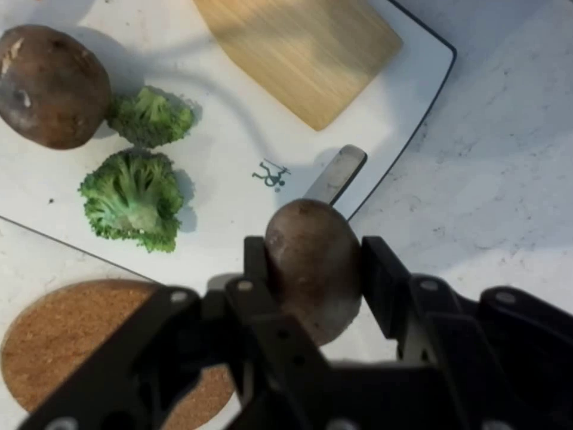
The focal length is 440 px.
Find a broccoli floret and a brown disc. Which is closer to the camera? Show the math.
Broccoli floret: pixel (133, 199), depth: about 22.2 cm
Brown disc: pixel (66, 340), depth: about 31.8 cm
Compare the depths: 22.2 < 31.8
Closer to the camera: broccoli floret
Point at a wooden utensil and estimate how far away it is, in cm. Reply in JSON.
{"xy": [306, 60], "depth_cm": 21.8}
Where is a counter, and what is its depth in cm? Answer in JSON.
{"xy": [502, 277], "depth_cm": 32.8}
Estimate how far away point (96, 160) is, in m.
0.24
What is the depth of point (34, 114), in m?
0.18
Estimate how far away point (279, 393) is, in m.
0.08
